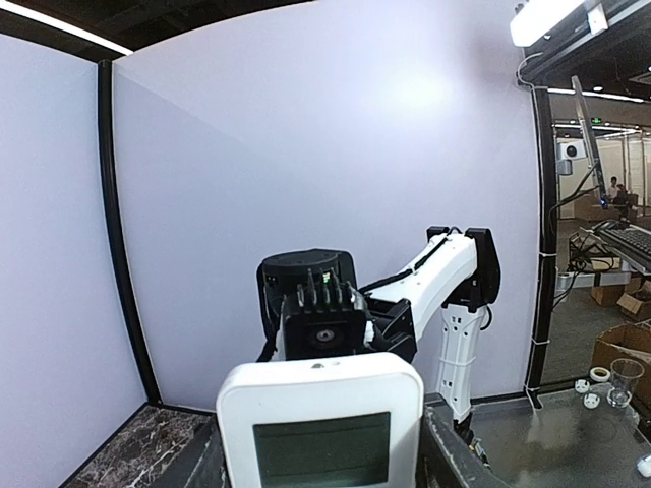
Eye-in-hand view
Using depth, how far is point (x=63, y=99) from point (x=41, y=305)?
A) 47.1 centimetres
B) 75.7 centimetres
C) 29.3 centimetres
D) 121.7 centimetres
A)
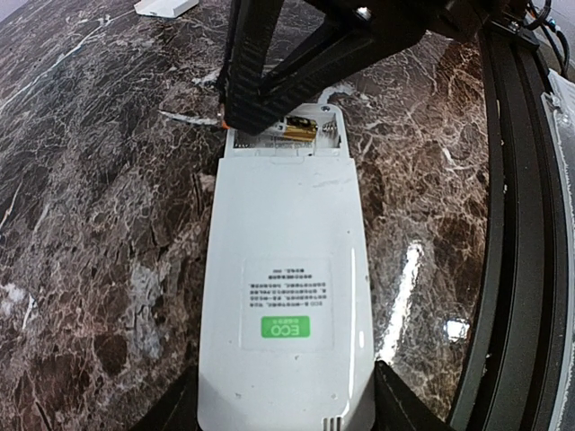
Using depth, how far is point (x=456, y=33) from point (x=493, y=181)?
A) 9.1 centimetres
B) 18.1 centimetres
A)
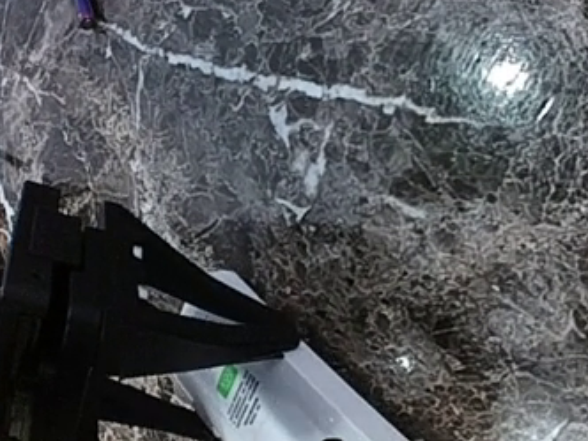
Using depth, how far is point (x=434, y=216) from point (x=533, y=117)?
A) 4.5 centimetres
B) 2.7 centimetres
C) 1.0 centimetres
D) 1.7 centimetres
A)
